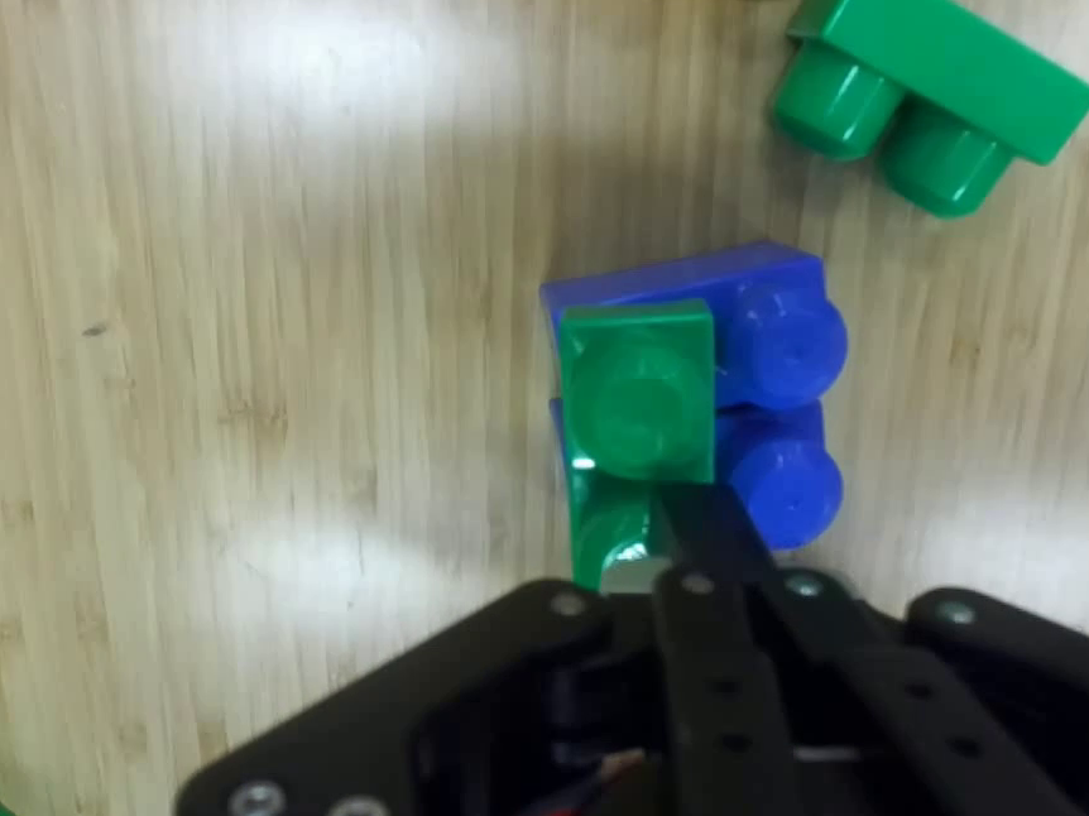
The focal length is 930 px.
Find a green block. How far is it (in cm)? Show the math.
Position in the image: (908, 65)
Opposite edges: (790, 23), (1040, 164)
Span in pixels = √((1040 − 790)² + (164 − 23)²) = 287 px
Real span ≈ 6.6 cm
Depth = focal length × real span / span in pixels = 930 × 6.6 / 287 = 21.4 cm
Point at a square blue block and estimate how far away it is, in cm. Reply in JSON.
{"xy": [757, 282], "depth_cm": 19.8}
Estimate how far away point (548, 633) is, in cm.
11.3
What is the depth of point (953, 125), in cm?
21.5
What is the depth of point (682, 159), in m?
0.238
